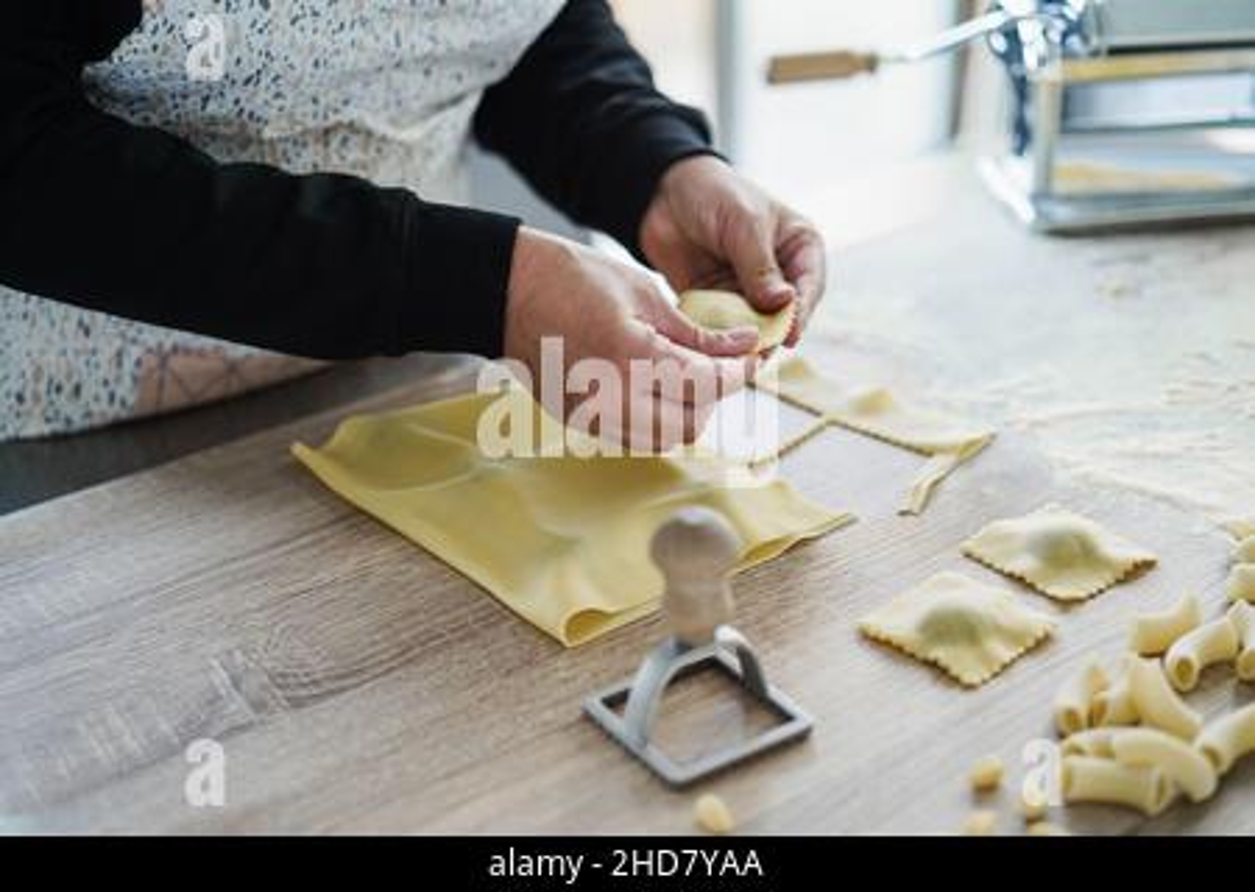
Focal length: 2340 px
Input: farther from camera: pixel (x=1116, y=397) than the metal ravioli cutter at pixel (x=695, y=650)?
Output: Yes.
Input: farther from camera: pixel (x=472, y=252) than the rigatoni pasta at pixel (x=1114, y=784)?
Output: Yes.
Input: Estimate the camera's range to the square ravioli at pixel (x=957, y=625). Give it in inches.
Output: Around 35.1 inches.
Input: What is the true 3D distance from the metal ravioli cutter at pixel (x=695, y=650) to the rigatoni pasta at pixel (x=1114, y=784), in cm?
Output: Around 15.4 centimeters.
